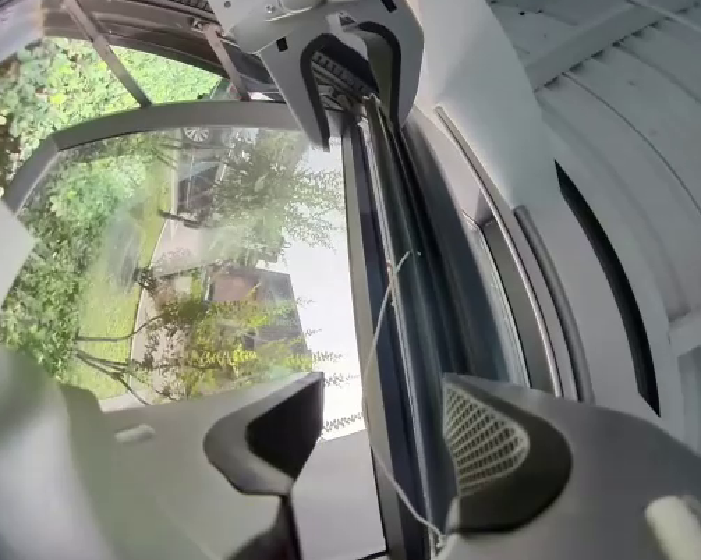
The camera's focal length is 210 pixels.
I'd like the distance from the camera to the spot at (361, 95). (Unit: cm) about 30.5 cm
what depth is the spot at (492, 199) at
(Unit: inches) about 10.0 in
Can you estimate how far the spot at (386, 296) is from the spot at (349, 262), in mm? about 75 mm
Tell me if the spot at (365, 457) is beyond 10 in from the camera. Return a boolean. false
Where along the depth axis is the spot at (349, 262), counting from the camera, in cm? about 26.2 cm
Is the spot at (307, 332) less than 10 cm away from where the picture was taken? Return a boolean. false
